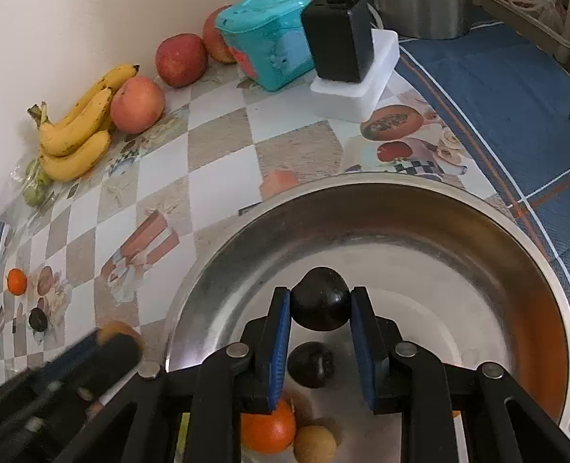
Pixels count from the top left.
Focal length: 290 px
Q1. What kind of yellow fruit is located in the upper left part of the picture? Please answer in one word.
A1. Bananas

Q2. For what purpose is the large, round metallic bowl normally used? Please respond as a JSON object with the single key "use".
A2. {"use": "holding food"}

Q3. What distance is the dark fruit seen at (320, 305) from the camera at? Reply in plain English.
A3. The depth of the dark fruit seen at (320, 305) is 11.3 centimeters.

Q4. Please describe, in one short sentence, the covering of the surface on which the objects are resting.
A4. The objects rest on a checkered covering printed with pictures of food.

